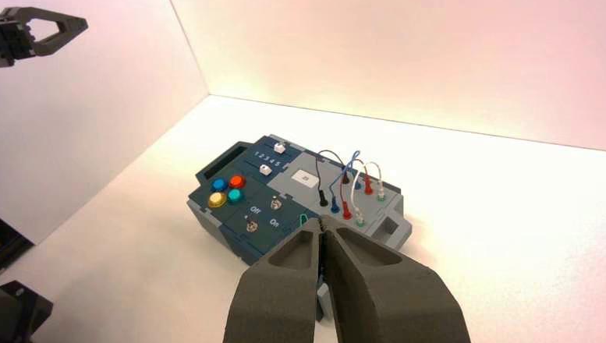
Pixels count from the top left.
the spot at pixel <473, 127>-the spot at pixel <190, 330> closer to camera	the spot at pixel <190, 330>
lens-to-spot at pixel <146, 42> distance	83.8 cm
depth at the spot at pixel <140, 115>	87.1 cm
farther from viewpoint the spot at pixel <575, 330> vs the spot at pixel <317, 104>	the spot at pixel <317, 104>
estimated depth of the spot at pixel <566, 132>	57.9 cm
